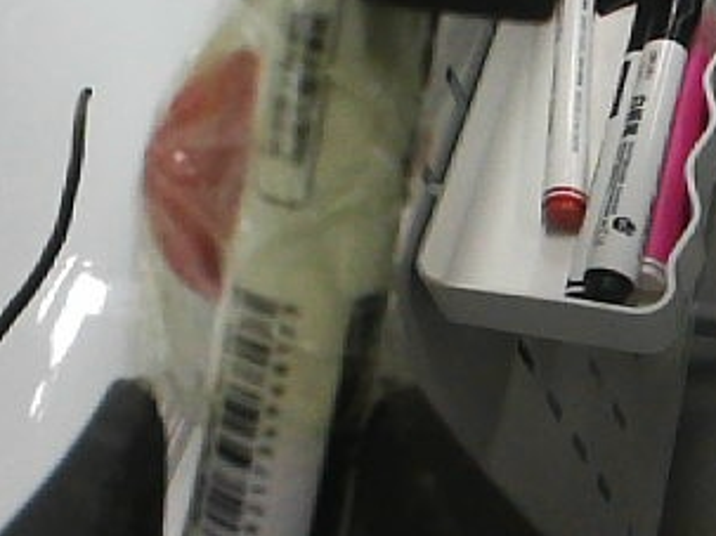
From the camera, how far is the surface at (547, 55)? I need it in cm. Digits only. 46.6
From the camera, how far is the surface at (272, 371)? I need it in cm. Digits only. 10.6
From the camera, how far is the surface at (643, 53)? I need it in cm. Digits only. 43.3
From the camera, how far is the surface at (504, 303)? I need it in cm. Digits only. 39.6
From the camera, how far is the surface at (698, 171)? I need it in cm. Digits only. 40.5
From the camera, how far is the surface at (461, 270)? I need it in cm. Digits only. 41.4
